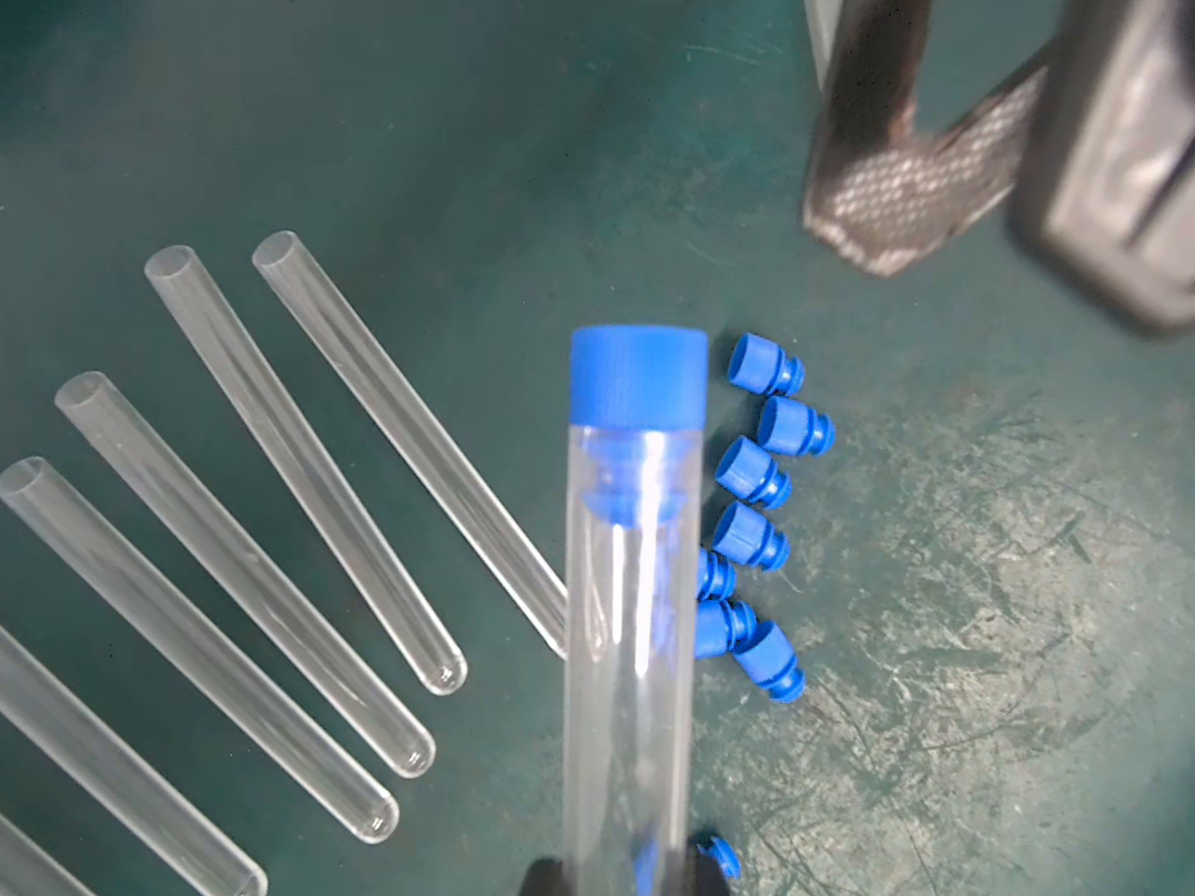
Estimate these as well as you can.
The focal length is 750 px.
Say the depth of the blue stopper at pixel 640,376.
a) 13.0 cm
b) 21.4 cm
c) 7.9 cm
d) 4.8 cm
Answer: c) 7.9 cm
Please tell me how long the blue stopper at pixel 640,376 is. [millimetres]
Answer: 15 mm
